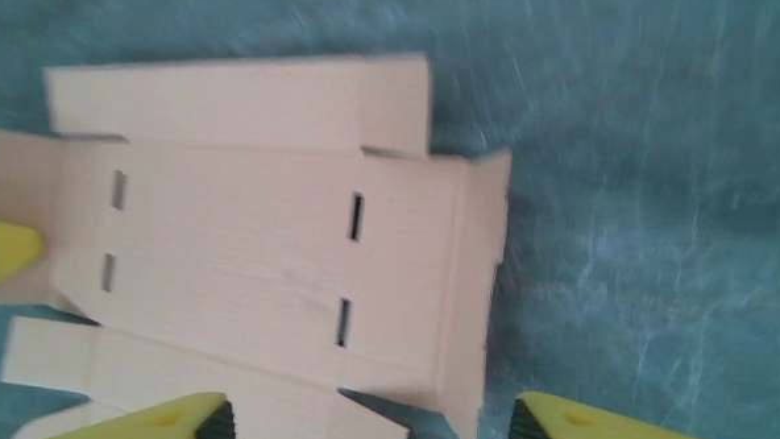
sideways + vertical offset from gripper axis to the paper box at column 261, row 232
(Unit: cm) left 5.1 centimetres, down 3.7 centimetres
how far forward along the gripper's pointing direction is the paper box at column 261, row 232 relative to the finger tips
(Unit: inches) 5.7 inches
